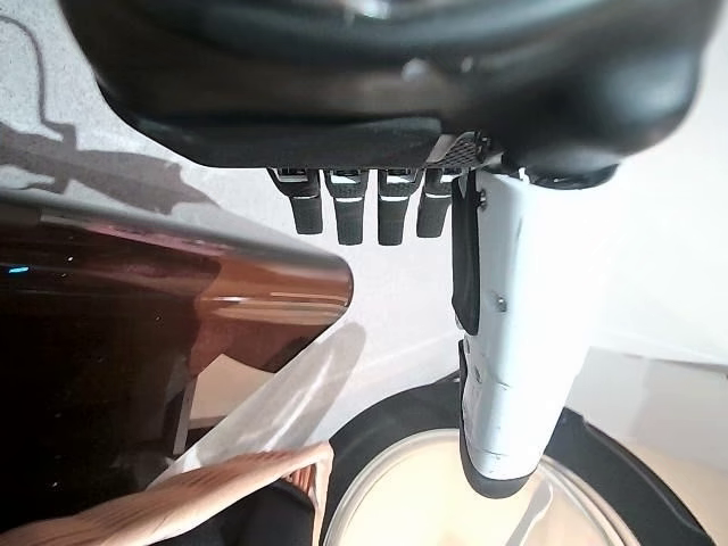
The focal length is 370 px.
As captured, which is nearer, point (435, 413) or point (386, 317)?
point (435, 413)

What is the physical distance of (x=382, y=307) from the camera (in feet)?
2.739

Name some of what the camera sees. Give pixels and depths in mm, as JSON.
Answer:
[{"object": "brown lid", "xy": [135, 307], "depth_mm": 192}]

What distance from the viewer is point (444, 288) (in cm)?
100.9

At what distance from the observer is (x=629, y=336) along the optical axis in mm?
1244

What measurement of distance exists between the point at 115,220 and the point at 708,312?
56.15 inches

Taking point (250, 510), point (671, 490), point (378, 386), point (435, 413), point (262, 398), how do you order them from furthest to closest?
point (378, 386)
point (262, 398)
point (435, 413)
point (671, 490)
point (250, 510)

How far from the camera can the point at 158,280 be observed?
0.189 metres

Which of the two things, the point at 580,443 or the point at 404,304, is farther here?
the point at 404,304

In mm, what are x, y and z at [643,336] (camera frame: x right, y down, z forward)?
(909, 227, 1213)

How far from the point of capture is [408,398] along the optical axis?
49.0 cm

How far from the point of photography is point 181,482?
177 mm

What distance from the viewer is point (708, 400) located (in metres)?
0.916

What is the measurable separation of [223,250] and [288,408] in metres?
0.551

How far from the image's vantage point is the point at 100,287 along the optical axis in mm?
175

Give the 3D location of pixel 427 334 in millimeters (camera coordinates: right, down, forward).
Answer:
(149, 182, 990)

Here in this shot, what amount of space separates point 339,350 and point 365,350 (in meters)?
0.081

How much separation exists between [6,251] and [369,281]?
65.5cm
